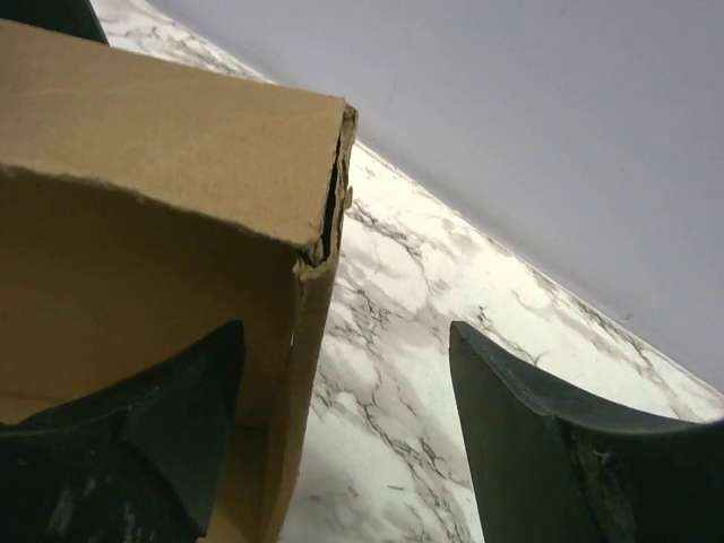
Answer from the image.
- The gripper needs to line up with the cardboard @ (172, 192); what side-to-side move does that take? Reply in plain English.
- The side-to-side move that centers the gripper on the cardboard @ (172, 192) is 25 mm left.
